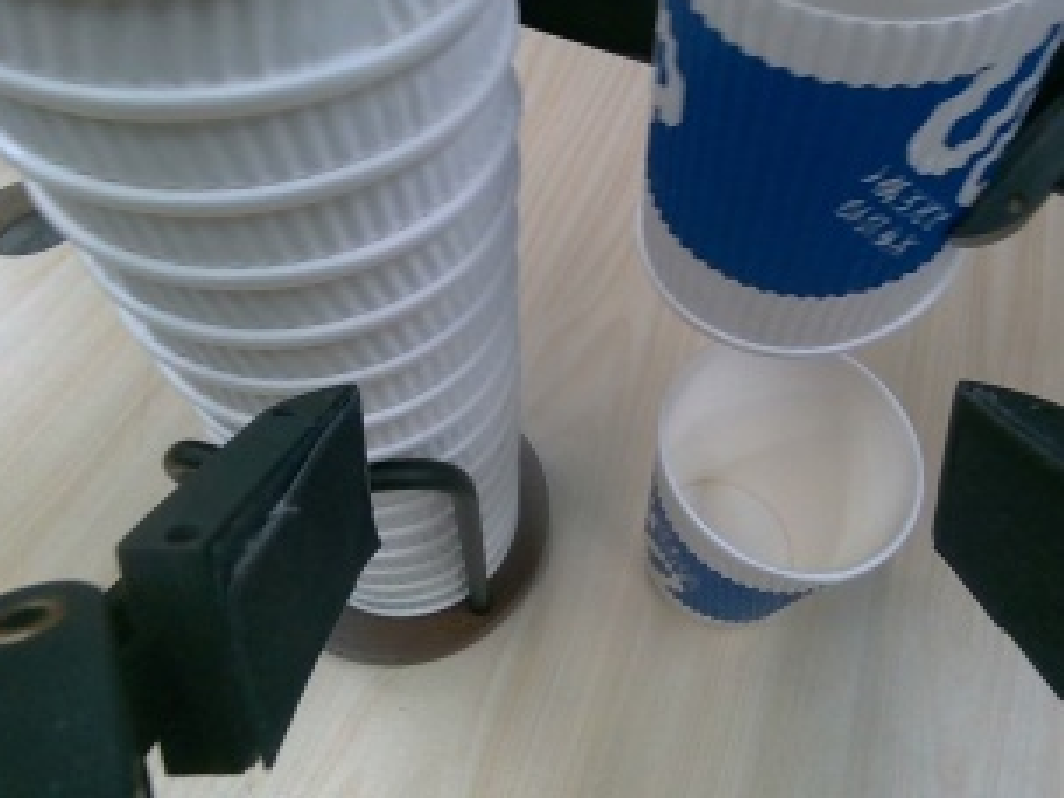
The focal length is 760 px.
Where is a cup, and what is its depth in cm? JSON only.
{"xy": [789, 474], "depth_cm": 28.8}
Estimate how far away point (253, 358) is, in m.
0.125
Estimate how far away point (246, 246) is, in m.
0.103
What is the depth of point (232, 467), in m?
0.079
